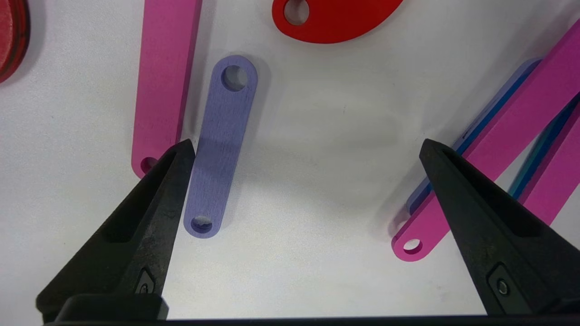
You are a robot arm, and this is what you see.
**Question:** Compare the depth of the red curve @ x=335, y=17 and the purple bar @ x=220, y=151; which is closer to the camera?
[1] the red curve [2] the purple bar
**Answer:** 1

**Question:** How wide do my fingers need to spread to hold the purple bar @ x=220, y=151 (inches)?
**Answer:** 0.7 in

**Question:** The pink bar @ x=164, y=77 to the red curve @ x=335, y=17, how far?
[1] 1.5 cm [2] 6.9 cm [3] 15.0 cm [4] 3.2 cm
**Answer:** 2

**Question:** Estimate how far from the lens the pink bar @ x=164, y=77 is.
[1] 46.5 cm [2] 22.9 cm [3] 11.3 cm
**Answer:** 3

